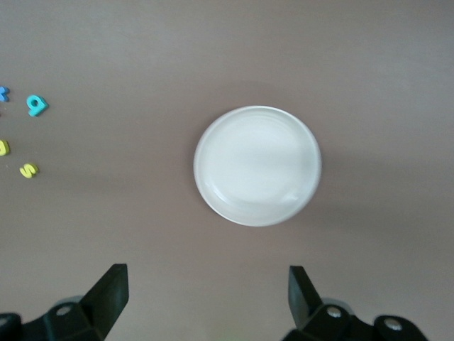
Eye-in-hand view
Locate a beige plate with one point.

<258, 165>

